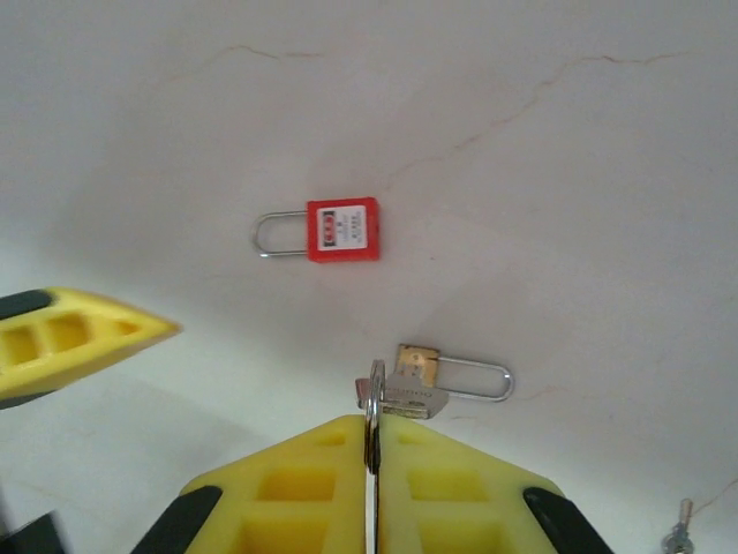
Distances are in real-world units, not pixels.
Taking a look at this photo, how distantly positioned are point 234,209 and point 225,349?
0.321ft

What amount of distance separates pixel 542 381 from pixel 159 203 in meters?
0.290

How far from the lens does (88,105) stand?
0.345m

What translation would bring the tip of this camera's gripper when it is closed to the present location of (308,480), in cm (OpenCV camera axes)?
(-1.1, -0.1, -2.2)

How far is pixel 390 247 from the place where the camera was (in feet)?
0.982

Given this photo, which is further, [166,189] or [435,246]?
[166,189]

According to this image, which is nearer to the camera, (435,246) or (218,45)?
(435,246)

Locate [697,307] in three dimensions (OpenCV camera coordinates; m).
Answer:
(0.197, 0.018, 0.267)

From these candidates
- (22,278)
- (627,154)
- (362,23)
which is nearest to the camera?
(627,154)

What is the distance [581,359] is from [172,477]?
11.20 inches

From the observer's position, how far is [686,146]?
0.274m

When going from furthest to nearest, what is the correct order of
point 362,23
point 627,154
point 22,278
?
1. point 22,278
2. point 362,23
3. point 627,154

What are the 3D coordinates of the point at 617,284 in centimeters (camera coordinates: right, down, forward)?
(15.3, 0.5, 27.5)

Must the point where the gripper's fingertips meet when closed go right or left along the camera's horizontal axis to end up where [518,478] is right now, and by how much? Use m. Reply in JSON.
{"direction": "right", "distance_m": 0.021}

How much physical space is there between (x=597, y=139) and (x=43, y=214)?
1.315 feet

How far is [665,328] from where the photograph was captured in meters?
0.269

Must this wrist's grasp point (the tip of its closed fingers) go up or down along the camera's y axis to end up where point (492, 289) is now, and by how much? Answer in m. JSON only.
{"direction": "up", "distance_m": 0.026}

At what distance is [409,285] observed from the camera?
29.6cm

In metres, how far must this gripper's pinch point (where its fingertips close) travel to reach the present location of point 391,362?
0.202

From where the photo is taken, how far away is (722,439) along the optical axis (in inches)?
10.27

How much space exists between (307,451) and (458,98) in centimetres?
27.7

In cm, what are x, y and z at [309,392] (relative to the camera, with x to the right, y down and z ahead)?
(-3.8, 7.7, 30.2)

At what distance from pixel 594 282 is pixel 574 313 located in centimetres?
2.3

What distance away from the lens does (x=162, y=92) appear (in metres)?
0.335

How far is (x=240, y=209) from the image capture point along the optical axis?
0.319 metres

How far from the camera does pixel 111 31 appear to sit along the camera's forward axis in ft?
1.132

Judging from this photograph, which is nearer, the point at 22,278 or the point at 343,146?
the point at 343,146
